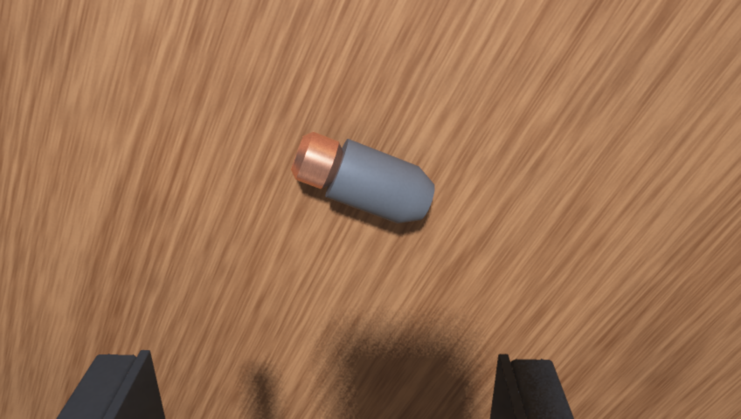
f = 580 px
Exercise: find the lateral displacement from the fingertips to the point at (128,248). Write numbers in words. nine centimetres left
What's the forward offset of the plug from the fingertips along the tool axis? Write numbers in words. eight centimetres
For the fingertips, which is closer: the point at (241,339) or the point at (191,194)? the point at (191,194)
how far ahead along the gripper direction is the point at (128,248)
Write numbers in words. eleven centimetres
